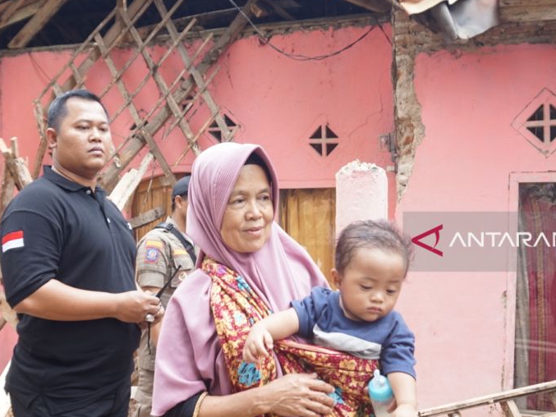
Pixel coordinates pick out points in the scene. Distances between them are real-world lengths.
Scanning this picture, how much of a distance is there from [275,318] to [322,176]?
3748mm

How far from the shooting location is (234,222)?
169 cm

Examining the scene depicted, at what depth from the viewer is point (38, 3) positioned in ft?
20.3

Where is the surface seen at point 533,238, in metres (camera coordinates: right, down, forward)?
(1.90, 0.23, 4.64)

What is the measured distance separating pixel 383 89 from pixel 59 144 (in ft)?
11.2

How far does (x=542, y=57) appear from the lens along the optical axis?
451 cm

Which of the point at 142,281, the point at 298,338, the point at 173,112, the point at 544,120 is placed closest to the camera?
the point at 298,338

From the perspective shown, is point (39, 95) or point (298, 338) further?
point (39, 95)

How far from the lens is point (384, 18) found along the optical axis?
516cm

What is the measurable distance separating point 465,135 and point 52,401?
140 inches

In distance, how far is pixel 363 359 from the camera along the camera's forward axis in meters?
1.65

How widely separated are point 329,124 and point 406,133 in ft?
2.63

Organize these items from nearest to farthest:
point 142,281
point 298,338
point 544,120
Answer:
1. point 298,338
2. point 142,281
3. point 544,120

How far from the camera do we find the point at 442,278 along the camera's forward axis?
182 inches

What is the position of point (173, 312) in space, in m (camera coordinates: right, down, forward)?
(-0.29, 0.29, 1.68)

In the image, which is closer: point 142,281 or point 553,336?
point 142,281

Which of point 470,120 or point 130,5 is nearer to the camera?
point 470,120

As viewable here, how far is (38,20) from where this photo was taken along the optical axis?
6231 millimetres

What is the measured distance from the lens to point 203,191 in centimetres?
173

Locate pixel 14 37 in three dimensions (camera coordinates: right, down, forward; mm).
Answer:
(-2794, -1809, 6501)

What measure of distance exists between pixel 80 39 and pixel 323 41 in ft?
9.97

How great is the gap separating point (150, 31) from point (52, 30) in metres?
1.71

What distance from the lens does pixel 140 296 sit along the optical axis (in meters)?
2.10
